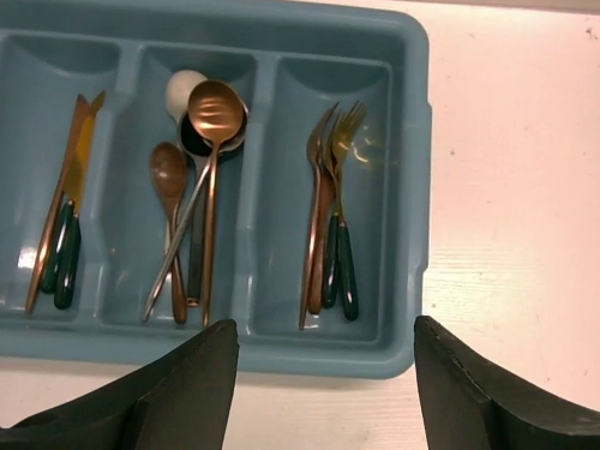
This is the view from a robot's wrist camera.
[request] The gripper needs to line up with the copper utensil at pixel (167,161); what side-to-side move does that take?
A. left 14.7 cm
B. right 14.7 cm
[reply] A.
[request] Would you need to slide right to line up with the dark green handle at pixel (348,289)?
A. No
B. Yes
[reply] B.
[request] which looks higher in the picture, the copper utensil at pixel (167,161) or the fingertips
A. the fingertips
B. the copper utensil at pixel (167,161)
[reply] B.
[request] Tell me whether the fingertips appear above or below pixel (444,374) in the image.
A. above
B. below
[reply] A.
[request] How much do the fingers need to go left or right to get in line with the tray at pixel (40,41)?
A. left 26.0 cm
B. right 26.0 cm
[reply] A.
